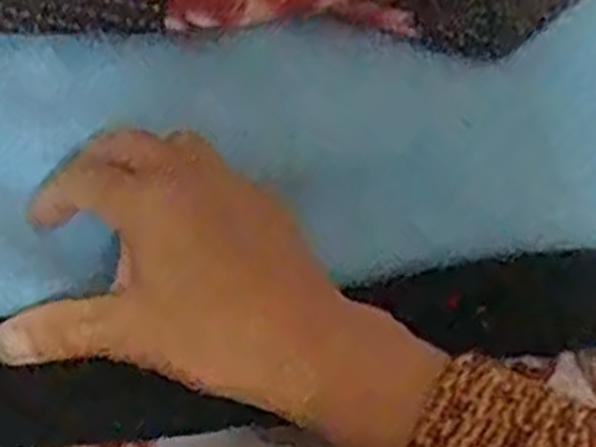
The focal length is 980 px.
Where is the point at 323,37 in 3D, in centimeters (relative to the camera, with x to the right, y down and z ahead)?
(1.1, -8.4, 44.9)

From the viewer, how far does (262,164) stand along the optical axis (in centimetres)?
43.3

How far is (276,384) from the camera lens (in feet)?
1.042

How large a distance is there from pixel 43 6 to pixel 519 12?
0.721 feet

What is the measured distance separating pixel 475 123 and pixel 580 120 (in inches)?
1.86

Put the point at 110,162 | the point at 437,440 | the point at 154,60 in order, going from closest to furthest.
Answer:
the point at 437,440
the point at 110,162
the point at 154,60

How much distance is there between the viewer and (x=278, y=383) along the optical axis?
317mm

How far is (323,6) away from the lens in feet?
1.488

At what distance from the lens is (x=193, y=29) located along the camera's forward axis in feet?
1.459

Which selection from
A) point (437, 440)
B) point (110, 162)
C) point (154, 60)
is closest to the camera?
point (437, 440)

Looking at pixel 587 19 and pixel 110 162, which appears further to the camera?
pixel 587 19

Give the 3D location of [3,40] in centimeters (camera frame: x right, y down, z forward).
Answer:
(-13.3, -8.3, 43.8)

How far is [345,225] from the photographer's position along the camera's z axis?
42.9 centimetres

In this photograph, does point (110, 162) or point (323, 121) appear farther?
point (323, 121)

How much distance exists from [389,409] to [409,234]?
121mm

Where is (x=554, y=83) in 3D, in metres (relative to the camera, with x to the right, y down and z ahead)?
(0.113, -0.062, 0.450)

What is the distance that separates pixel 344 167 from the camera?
0.435 m

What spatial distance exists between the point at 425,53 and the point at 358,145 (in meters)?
0.056

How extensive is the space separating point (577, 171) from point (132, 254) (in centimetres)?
21.4

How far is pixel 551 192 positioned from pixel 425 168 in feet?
0.186

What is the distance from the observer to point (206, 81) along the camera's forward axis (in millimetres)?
436

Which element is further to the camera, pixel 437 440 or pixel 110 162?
pixel 110 162

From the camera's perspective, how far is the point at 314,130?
0.439m
